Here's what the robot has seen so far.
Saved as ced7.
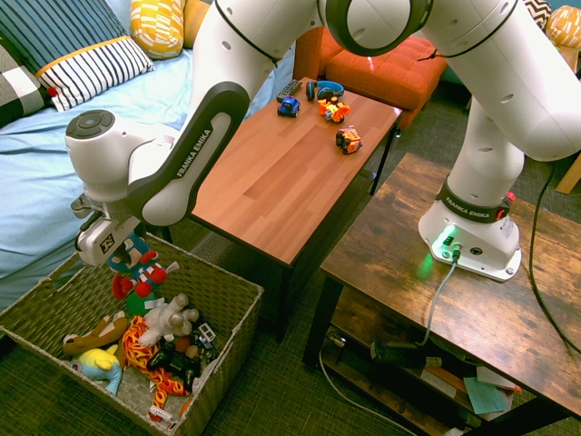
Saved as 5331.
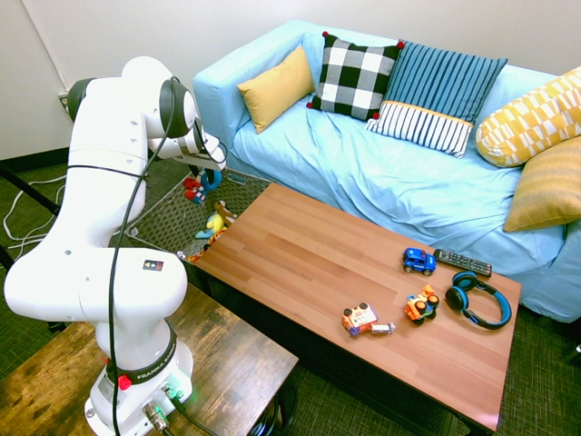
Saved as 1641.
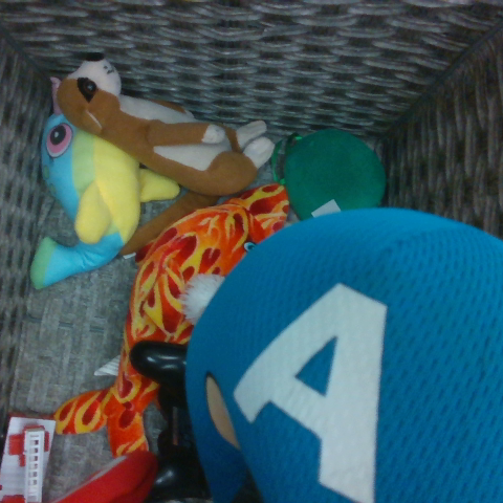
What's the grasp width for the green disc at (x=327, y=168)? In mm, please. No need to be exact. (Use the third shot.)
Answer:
100 mm.
